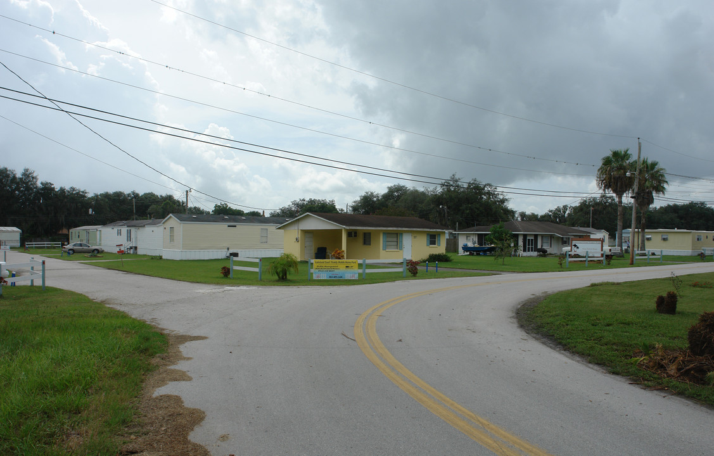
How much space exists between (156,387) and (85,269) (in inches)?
1041

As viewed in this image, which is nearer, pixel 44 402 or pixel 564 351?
pixel 44 402

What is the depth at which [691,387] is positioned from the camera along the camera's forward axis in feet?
19.2

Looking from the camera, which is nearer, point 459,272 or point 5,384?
point 5,384

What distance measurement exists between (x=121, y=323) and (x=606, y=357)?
916 centimetres

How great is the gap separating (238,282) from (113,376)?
1411cm

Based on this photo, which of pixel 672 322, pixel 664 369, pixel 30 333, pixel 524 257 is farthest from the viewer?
pixel 524 257

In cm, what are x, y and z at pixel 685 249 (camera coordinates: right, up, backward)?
(4089, -264, -5559)

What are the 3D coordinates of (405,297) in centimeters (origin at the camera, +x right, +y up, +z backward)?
(163, -235, -1511)

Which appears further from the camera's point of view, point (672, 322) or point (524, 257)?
point (524, 257)

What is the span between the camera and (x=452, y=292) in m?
16.7

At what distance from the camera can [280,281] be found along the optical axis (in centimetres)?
2053

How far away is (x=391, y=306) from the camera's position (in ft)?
42.4

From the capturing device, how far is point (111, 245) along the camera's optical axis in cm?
5350

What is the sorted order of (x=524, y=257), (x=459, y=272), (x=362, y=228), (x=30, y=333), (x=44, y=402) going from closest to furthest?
(x=44, y=402)
(x=30, y=333)
(x=459, y=272)
(x=362, y=228)
(x=524, y=257)

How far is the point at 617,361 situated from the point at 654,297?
8.71 metres

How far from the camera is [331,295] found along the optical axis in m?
15.8

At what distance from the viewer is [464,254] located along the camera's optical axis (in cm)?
5441

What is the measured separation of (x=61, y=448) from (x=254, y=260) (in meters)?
20.1

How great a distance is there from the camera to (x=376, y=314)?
11.6 metres

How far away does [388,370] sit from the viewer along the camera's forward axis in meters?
6.52

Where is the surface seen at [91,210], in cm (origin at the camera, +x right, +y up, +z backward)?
(-4685, 308, -7875)

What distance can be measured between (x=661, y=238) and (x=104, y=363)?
6785cm
